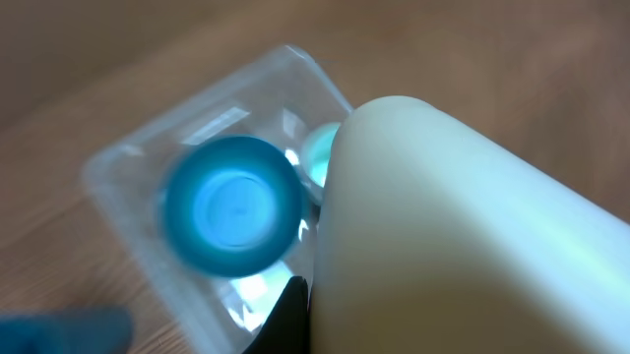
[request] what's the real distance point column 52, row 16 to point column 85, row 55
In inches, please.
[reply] 2.5 inches
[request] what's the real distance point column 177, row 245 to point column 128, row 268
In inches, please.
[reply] 4.8 inches
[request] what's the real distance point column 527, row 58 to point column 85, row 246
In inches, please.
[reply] 31.0 inches
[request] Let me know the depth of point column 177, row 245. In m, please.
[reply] 0.361 metres
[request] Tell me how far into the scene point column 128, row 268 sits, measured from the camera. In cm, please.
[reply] 42.5 centimetres
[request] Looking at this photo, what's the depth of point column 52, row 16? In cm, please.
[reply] 38.9 centimetres
